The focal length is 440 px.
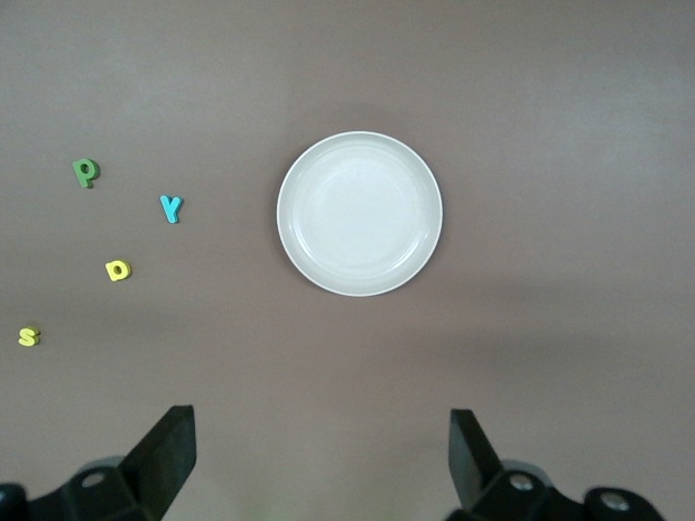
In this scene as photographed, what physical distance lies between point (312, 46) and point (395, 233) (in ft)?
0.791

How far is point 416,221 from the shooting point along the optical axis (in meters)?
0.535

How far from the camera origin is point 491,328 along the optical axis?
1.875 ft

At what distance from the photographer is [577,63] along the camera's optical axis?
1.657ft

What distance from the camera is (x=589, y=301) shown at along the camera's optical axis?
56.3cm

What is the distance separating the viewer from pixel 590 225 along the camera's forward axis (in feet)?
1.784

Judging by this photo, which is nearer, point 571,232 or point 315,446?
point 571,232

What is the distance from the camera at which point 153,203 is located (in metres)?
0.541

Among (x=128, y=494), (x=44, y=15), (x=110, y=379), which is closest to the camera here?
(x=128, y=494)

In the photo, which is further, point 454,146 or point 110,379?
point 110,379

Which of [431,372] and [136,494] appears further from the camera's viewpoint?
[431,372]

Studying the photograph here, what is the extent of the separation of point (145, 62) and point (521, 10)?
0.442 metres

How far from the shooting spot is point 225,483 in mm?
622

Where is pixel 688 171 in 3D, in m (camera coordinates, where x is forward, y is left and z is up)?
(0.530, -0.427, 0.111)

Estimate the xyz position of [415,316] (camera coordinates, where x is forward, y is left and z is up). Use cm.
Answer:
(56.9, -8.9, -7.4)

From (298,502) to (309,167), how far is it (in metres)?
0.476

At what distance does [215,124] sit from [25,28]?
9.31 inches

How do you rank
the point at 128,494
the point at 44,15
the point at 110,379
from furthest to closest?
the point at 110,379 → the point at 44,15 → the point at 128,494

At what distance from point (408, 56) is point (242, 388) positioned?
1.553 ft

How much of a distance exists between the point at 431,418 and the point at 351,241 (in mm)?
272

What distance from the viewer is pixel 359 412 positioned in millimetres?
597

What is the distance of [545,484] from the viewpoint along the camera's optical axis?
106 millimetres

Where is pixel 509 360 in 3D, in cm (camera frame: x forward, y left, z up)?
(58.0, -21.9, -13.5)
